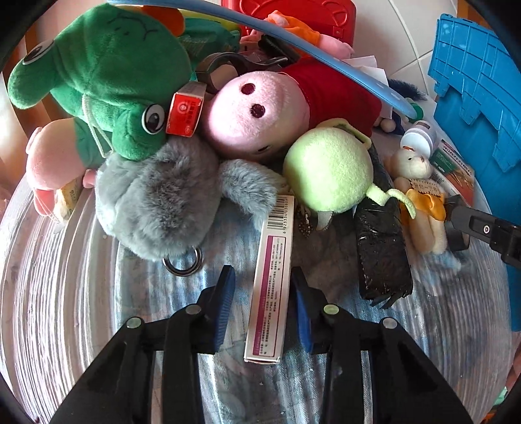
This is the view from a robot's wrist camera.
A list of the two items meant to run from left to right was accidentally written right to left. Which item heads that mistaken list, the grey plush @ 156,202 or the pale green plush @ 329,170? Answer: the pale green plush
If the arm on the image's left takes whichever of the two is further left, which does it take, the pink pig or the grey plush @ 156,202? Answer: the grey plush
If the photo is flipped horizontally, on which side of the black roll would the pink pig appear: right or left? Answer: right
